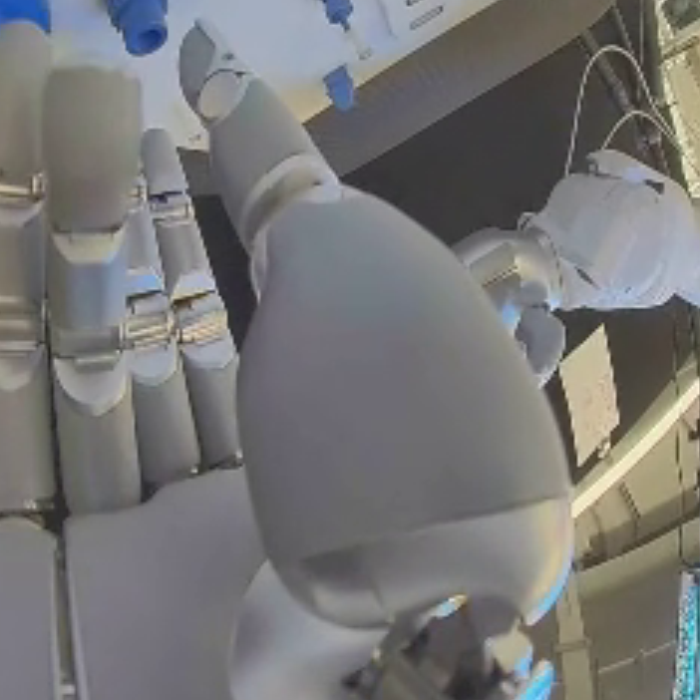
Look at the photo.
proximity winner pixel (593,1) vs pixel (426,43) = pixel (426,43)
camera distance difference pixel (411,22) vs pixel (82,4) = 13.5 cm
pixel (378,139) z distance from camera = 56.9 cm
